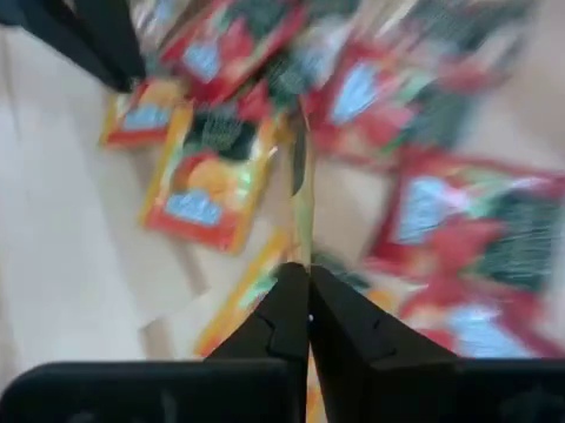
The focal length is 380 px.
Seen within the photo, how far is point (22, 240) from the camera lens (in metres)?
0.228

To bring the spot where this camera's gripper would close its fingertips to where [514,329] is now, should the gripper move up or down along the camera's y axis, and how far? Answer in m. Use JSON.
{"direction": "down", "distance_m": 0.028}

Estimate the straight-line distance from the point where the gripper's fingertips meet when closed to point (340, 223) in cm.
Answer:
8.3

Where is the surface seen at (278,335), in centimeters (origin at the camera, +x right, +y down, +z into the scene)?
(-0.1, 2.1, 6.5)

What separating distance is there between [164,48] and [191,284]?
15.9cm

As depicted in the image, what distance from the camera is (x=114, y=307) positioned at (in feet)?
0.655

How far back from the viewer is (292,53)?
22.2 centimetres

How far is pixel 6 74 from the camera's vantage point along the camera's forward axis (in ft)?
0.938

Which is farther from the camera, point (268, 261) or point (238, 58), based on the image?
point (238, 58)

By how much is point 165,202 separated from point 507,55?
7.70 inches

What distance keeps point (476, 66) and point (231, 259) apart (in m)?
0.160

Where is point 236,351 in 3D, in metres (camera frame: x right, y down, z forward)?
(-0.007, 0.022, 0.060)

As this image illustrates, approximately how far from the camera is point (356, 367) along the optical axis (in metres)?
0.064

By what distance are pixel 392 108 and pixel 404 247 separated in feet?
0.242

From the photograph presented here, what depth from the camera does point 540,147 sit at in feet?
0.591

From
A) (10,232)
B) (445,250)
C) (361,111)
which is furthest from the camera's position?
(10,232)

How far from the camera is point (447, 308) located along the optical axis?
16.4 centimetres

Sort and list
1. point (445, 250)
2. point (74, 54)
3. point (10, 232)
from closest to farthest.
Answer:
point (74, 54) < point (445, 250) < point (10, 232)

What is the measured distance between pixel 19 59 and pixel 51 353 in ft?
0.754

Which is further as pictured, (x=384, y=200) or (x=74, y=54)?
(x=384, y=200)

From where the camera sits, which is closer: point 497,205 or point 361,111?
point 497,205

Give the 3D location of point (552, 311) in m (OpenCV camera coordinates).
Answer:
(0.108, 0.040, 0.155)

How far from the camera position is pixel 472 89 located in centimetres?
19.6

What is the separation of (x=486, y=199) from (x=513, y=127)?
0.133 feet

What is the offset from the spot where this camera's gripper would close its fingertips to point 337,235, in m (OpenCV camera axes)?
(0.020, -0.008, 0.077)

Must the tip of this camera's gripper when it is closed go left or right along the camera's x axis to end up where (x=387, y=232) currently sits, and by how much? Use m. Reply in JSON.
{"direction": "right", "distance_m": 0.043}

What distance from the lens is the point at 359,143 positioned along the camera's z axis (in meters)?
0.196
